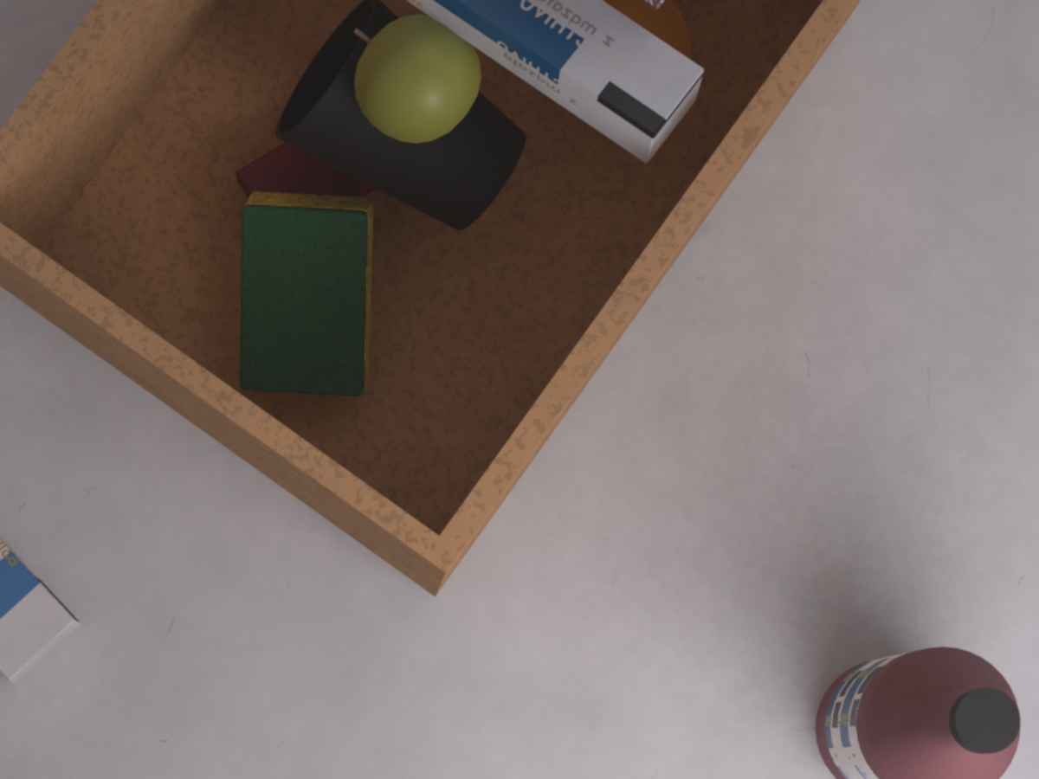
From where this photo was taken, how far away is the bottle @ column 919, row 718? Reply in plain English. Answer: Estimated at 158cm.
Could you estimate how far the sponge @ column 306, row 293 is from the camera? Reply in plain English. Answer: It's roughly 176cm from the lens.
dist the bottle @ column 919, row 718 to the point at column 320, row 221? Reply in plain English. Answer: Best guess: 42cm.
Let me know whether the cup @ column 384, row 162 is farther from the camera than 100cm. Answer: Yes
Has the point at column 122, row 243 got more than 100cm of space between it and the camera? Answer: Yes
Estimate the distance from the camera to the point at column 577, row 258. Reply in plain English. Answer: Looks like 183cm.
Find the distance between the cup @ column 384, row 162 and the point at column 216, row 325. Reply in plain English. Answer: That's roughly 15cm.
